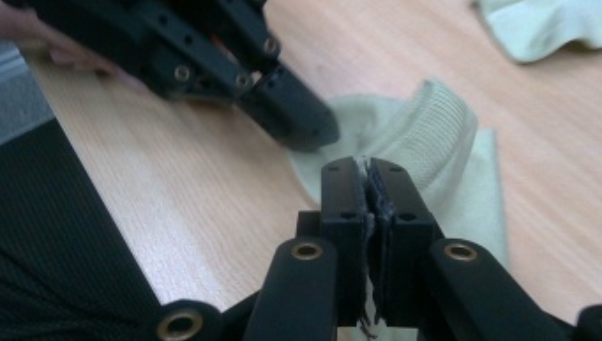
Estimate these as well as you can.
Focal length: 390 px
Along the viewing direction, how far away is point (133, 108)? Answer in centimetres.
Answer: 20.1
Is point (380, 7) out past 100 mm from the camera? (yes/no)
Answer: yes
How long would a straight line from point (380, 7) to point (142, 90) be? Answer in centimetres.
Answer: 14.6
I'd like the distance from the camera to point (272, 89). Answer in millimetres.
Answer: 154
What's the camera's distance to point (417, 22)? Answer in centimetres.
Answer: 22.4
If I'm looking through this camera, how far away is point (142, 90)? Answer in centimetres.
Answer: 20.6
